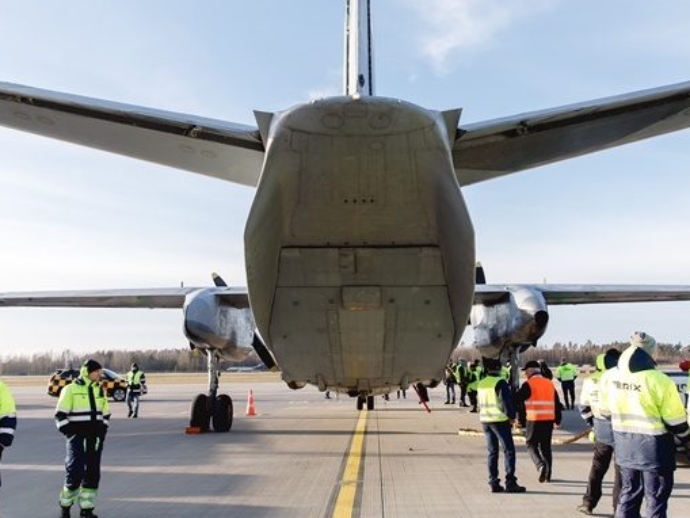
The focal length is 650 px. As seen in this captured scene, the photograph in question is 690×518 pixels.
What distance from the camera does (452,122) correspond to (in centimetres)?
530

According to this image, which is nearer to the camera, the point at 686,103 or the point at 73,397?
the point at 686,103

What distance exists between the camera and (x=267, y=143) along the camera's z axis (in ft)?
17.6

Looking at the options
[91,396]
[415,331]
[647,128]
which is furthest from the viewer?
[415,331]

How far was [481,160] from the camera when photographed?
6.15m

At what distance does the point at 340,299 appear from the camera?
7609 millimetres

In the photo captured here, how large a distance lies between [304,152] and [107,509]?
4313mm

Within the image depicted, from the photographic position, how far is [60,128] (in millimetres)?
5565

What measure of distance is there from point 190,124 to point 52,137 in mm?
1304

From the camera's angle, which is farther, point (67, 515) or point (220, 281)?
point (220, 281)

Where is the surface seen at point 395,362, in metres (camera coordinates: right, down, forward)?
(0.68, 1.40, 8.74)

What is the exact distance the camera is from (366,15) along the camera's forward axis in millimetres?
7086

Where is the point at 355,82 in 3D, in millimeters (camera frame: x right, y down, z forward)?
(99, -1587, 5875)

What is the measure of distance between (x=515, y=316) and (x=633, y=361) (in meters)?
6.64

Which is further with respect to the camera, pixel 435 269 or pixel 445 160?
pixel 435 269

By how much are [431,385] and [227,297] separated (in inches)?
168

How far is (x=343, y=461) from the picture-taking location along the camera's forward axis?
31.9 ft

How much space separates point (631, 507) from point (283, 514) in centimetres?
324

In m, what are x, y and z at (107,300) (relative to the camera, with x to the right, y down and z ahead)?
(-5.31, 0.93, 14.59)

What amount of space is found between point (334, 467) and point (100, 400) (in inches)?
148

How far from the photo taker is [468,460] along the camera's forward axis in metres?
9.76

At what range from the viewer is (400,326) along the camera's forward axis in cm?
800

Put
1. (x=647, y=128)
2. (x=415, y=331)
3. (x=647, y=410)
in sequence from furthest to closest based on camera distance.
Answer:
(x=415, y=331)
(x=647, y=128)
(x=647, y=410)
